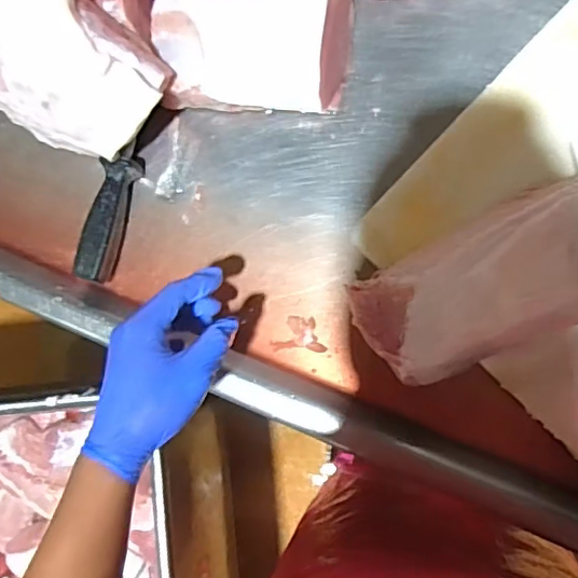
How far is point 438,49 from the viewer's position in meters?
0.571

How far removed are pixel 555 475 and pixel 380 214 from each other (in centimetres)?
27.1

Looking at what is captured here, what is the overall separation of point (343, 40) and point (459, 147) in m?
0.147

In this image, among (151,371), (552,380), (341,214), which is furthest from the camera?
(341,214)

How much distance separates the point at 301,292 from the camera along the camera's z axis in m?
0.568

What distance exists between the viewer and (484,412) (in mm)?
533

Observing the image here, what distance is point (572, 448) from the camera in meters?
0.499

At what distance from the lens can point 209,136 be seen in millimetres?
596

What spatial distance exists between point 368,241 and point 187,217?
0.180 metres

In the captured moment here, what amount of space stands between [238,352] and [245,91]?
0.240m

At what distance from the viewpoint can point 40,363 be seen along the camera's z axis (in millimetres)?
1686

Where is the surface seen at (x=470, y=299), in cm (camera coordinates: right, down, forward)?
(13.5, 0.8, 44.5)

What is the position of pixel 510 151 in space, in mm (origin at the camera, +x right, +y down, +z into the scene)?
(191, -118, 520)

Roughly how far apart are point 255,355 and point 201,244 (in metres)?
0.119

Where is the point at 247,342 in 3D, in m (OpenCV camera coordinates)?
(-0.038, 0.050, 0.571)

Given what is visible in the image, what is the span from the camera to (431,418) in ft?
1.780

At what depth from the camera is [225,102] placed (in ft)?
1.853

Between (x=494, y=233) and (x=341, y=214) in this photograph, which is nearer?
(x=494, y=233)

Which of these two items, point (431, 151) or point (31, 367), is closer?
point (431, 151)

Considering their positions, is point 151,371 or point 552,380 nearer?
point 151,371

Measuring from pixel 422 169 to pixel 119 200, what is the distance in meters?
0.283

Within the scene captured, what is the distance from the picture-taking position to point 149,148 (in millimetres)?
608

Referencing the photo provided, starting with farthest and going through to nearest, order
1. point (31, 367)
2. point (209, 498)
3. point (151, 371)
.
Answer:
point (31, 367) > point (209, 498) > point (151, 371)
